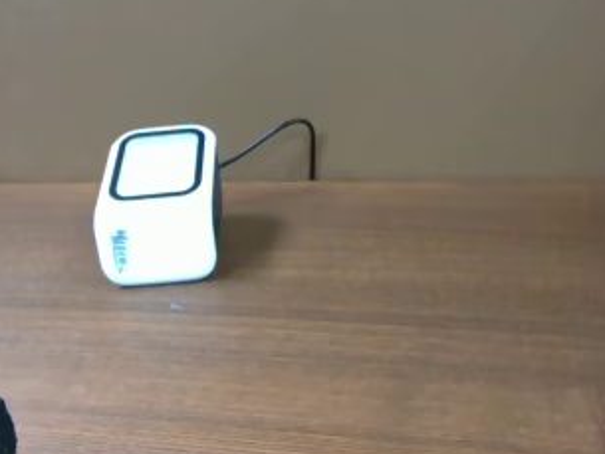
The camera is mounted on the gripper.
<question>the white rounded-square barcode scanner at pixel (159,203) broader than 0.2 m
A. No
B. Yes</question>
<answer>A.</answer>
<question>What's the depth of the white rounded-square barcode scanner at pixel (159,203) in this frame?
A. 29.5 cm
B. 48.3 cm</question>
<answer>B.</answer>
